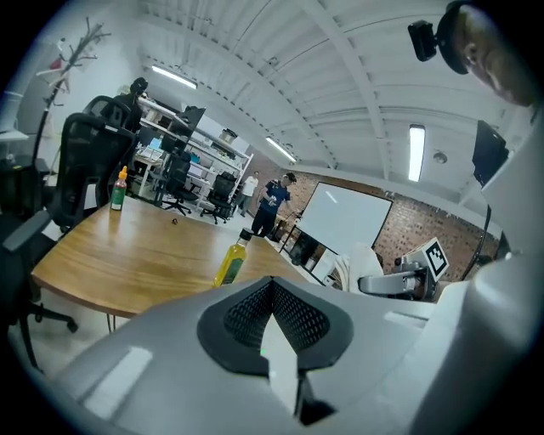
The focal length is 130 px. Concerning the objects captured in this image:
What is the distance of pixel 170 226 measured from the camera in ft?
1.60

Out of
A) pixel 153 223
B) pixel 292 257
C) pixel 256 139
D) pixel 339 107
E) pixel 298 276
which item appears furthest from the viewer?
pixel 256 139

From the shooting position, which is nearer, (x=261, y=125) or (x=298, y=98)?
(x=298, y=98)

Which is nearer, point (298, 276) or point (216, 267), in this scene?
point (216, 267)

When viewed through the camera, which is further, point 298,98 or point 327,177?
point 327,177

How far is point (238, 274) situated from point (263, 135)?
4.18 metres

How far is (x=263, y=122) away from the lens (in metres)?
3.13

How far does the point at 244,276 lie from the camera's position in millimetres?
461

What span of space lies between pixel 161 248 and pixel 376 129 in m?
2.56

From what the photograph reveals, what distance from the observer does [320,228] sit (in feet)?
5.61

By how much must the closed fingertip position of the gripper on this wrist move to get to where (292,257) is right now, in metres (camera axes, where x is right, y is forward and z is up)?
(0.485, 2.823, -0.949)

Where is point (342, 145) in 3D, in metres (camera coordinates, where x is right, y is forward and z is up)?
(1.614, 2.534, 1.597)

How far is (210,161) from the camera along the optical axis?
4124mm

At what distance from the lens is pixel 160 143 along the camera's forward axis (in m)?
1.74

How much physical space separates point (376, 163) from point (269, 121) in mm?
2853

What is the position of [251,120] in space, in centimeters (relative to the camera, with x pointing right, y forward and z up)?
(-60.3, 320.3, 274.9)

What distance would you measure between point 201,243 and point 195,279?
0.21 metres

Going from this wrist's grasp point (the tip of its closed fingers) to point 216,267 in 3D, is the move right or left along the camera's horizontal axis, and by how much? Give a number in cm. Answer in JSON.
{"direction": "left", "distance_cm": 21.2}

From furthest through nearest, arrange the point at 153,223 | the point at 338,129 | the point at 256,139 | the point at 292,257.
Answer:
the point at 256,139
the point at 292,257
the point at 338,129
the point at 153,223

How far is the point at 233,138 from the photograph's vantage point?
308.7 centimetres

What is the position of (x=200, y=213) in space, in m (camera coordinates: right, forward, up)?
(-1.665, 2.749, 0.026)

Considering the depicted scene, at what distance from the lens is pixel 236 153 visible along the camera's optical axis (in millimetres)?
3391

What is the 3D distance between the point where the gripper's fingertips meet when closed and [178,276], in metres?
0.36

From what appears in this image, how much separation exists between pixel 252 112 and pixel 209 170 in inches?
75.18

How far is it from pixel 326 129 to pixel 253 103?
1.79 meters

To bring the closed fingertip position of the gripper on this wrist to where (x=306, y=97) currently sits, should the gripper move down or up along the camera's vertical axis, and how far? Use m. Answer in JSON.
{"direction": "up", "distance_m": 2.091}

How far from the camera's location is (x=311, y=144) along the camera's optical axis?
3206mm
